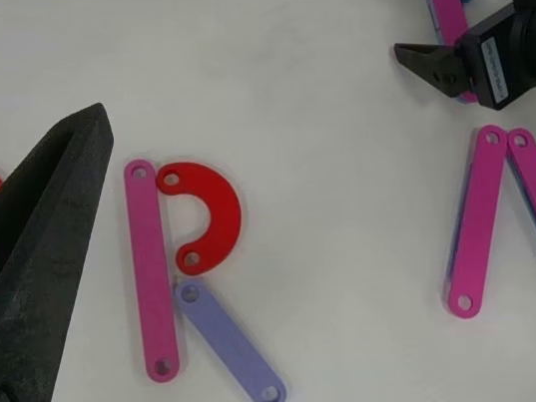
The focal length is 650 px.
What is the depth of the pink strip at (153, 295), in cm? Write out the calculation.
Actual size ~ 13.0 cm
Edges: (137, 160), (164, 381)
Size in the image = sqrt((164 - 137)**2 + (381 - 160)**2) = 223 px
Distance from the camera = focal length * actual size / size in the image = 650 * 13.0 / 223 = 37.9 cm
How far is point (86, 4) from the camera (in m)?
0.436
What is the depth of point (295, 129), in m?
0.425
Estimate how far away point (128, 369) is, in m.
0.350
